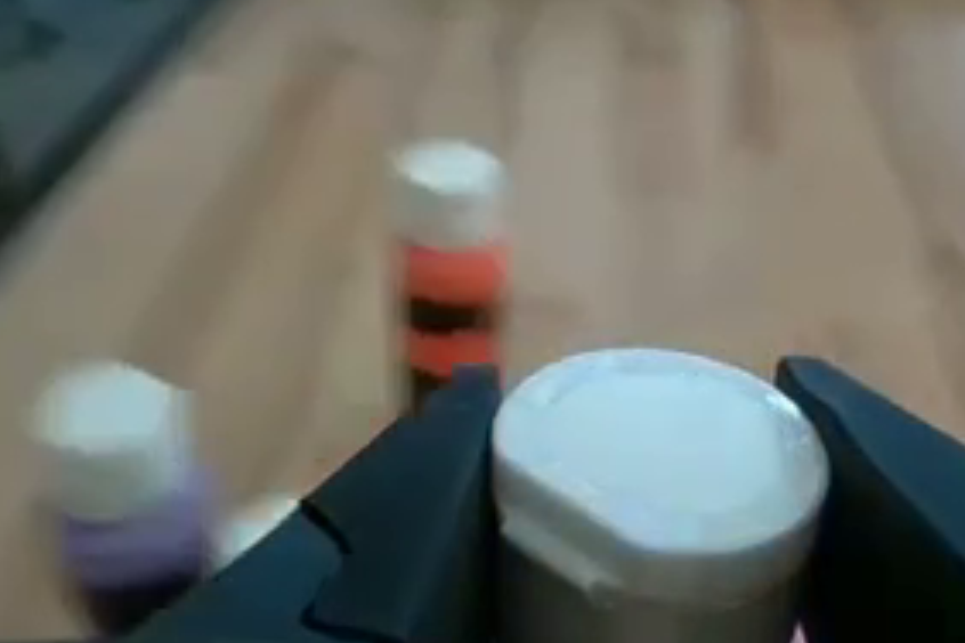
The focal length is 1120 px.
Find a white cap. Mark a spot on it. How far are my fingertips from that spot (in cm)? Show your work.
Where the fingertips would meet: at (662, 419), depth ≈ 10.9 cm
White cap: at (655, 449), depth ≈ 8.7 cm
Ahead = object depth − fingertip depth = 8.7 − 10.9 = -2.2 cm
Right of the fingertips ≈ -0.3 cm
Down from the fingertips ≈ -0.1 cm
Total distance = √(ahead² + right² + down²) = √((-2.2)² + (-0.3)² + (-0.1)²) = 2.2 cm
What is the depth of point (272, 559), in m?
0.067
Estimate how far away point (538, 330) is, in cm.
41.3
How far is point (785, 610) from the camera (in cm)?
8.5
